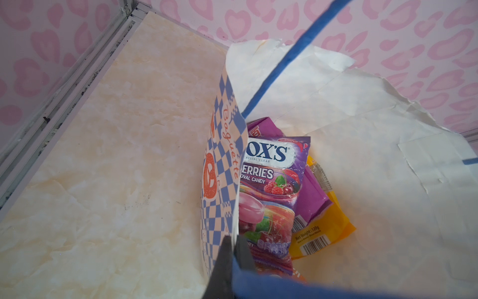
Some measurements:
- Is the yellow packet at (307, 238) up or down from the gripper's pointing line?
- Down
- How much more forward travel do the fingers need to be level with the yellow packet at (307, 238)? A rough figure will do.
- 12 cm
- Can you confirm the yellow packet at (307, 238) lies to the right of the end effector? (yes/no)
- Yes
